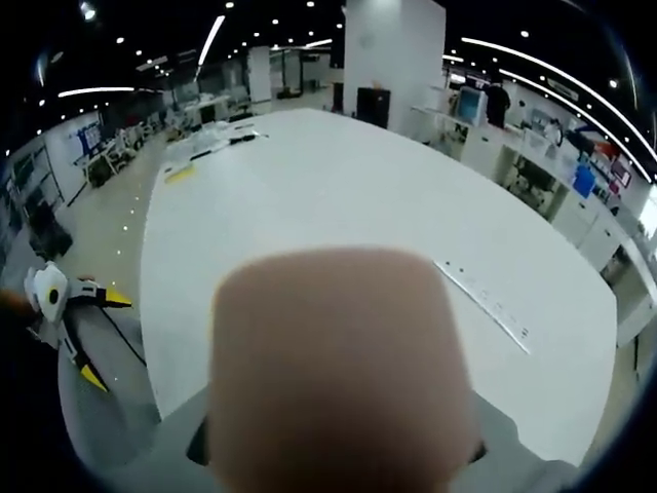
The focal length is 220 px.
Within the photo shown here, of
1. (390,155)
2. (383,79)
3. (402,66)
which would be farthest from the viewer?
(383,79)

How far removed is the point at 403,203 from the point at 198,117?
18.546ft

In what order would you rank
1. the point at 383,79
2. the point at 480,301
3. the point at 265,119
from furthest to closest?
the point at 383,79
the point at 265,119
the point at 480,301

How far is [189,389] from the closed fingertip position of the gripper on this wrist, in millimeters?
295

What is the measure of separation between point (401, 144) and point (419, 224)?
1.934 ft

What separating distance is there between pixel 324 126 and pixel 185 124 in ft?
17.393

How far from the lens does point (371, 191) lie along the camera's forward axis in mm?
579

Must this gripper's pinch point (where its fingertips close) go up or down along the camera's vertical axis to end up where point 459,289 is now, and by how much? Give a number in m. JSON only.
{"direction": "down", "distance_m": 0.033}

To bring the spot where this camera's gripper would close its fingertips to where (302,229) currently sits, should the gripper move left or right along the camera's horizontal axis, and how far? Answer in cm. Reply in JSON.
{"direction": "left", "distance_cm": 7.9}

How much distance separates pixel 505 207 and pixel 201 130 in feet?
5.240

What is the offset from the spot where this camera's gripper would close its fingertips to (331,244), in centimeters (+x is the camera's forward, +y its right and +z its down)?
(30.4, -1.7, -4.9)

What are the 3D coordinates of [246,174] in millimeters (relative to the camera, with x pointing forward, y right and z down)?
(663, -290, -227)

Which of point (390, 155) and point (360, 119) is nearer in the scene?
point (390, 155)

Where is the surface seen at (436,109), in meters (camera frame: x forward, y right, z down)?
(1.899, 1.146, -1.474)

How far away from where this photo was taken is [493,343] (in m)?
0.268

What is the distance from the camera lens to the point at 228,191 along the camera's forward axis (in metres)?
0.586

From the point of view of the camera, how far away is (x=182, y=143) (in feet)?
3.295

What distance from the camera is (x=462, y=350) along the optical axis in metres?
0.269

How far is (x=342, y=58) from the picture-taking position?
96.67 inches

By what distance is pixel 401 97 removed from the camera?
2184mm

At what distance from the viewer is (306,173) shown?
656 millimetres

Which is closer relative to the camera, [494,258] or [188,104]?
[494,258]

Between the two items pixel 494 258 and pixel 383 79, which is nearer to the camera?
pixel 494 258

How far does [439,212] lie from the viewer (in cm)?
52.3

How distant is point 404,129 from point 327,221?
2598mm

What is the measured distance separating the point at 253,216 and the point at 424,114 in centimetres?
289.8

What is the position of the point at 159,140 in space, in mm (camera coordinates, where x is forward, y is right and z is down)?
(4287, -5062, -2959)
